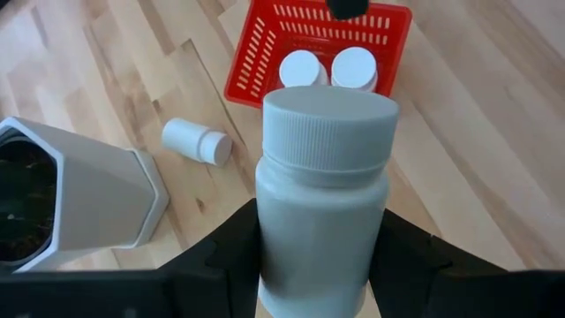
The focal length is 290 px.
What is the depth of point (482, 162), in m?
0.262
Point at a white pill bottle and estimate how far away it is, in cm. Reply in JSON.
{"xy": [326, 185], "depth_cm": 6.7}
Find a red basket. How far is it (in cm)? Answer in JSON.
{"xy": [319, 44], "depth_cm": 31.7}
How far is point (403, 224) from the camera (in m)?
0.082
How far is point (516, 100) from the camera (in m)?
0.259
